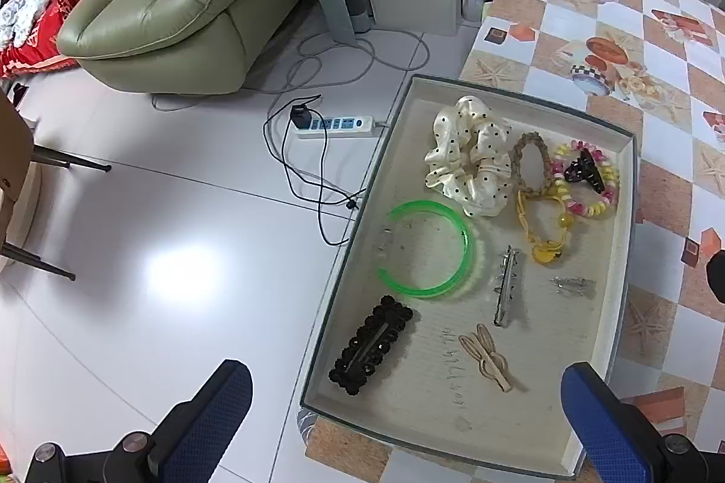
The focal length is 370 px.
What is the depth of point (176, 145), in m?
1.057
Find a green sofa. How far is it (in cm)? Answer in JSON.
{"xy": [191, 9], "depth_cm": 56.3}
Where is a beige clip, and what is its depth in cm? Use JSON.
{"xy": [485, 358], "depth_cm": 26.8}
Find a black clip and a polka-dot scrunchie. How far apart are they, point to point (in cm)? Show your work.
Black clip: at (371, 349), depth: about 27.3 cm
Polka-dot scrunchie: at (470, 159), depth: about 28.2 cm
Offset across the image: about 16.5 cm
Depth offset = 28.2 - 27.3 = 0.9 cm
Straight-line distance = sqrt(offset across the image^2 + depth offset^2) = sqrt(16.5^2 + 0.9^2) = 16.5 cm
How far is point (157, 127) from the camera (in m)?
1.094
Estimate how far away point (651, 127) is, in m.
0.308
